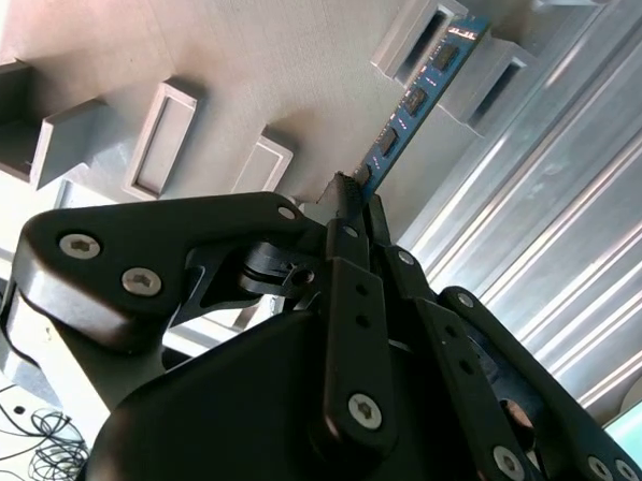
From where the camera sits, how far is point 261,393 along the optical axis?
6.9cm

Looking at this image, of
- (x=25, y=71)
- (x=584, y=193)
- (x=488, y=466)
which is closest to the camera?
(x=488, y=466)

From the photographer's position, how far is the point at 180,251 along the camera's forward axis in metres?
0.09

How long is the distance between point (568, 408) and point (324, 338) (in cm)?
6.3

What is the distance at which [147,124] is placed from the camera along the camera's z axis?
0.19 metres

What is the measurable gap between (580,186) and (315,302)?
0.19m

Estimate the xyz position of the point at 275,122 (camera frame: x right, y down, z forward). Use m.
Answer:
(-0.021, -0.055, 0.198)

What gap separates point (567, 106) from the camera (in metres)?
0.20

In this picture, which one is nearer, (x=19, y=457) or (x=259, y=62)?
(x=259, y=62)

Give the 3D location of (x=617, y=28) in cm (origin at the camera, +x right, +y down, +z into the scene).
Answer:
(12.9, -9.3, 18.3)

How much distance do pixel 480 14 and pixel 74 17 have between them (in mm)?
171

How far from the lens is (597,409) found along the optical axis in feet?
0.98

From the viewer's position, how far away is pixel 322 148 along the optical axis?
20.4cm

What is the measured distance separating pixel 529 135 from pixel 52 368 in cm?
21.2

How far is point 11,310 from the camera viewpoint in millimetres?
80

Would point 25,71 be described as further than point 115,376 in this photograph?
Yes

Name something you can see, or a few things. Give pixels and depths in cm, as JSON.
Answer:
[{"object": "grey fixture plate", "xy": [226, 45], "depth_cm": 18.2}]

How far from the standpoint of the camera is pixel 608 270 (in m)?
0.24
